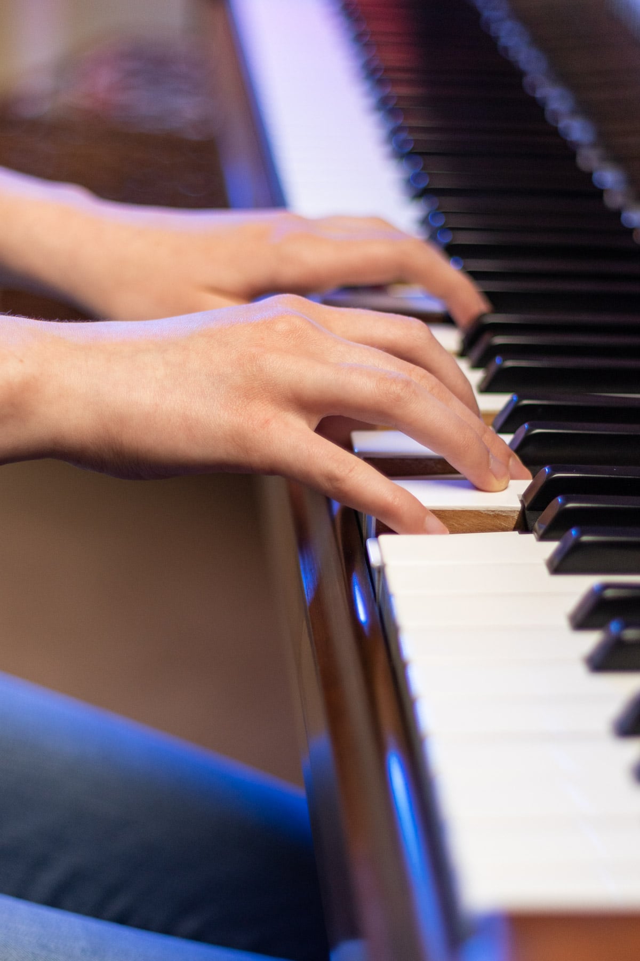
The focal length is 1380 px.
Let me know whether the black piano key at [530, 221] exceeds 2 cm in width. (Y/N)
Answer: N
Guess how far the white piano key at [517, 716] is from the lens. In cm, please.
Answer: approximately 32.4 cm
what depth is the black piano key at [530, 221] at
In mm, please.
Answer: approximately 554 mm
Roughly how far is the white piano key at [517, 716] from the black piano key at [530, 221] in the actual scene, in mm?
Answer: approximately 283 mm
